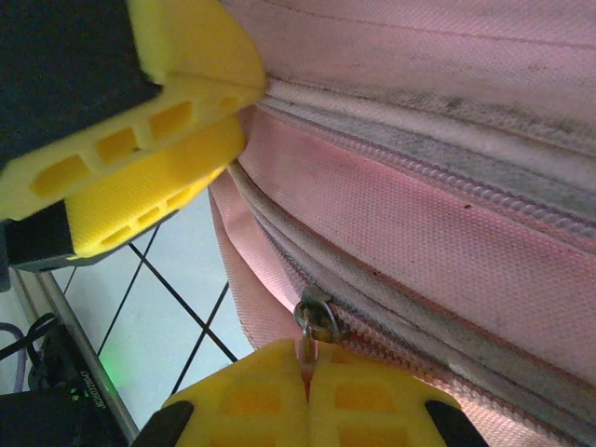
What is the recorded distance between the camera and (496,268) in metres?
0.07

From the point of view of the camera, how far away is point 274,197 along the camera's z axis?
10.4 centimetres

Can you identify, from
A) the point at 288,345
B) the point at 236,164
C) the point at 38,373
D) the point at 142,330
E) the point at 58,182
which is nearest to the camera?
the point at 58,182

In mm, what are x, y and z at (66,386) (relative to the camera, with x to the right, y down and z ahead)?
(-193, 133, 304)

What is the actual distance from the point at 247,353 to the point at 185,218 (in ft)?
0.39

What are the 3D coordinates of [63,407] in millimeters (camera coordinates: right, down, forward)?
(-185, 142, 287)

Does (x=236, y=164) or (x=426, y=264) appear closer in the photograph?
(x=426, y=264)

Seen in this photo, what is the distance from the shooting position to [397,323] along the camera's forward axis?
0.248ft

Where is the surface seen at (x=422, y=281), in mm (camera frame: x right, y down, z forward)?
(26, 11, 75)

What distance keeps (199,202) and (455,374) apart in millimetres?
242

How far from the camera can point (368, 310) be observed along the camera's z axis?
7.9 centimetres

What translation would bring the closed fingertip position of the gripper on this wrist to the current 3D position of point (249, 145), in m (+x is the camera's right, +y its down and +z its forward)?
(-0.017, -0.060, 0.021)

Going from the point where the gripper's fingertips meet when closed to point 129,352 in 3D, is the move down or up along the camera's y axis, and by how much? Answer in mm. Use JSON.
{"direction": "down", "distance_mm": 66}

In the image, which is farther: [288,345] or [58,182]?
[288,345]

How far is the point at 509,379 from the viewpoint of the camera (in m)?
0.07

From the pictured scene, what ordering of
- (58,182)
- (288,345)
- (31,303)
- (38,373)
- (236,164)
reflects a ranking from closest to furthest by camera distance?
(58,182), (288,345), (236,164), (38,373), (31,303)

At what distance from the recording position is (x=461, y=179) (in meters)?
0.07

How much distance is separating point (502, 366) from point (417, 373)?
15 millimetres

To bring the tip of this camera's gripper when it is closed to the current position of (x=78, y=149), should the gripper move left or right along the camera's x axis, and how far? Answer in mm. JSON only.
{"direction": "left", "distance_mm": 36}

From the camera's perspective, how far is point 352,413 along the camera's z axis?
6.0 centimetres

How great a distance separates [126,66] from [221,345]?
21.1 centimetres

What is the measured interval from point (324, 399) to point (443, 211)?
43 mm

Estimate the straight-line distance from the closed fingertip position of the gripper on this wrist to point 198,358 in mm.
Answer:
178

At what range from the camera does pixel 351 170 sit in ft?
0.29

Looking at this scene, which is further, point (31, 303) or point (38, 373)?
point (31, 303)

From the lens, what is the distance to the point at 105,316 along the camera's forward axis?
325 mm

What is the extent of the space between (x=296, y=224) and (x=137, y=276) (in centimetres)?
25.6
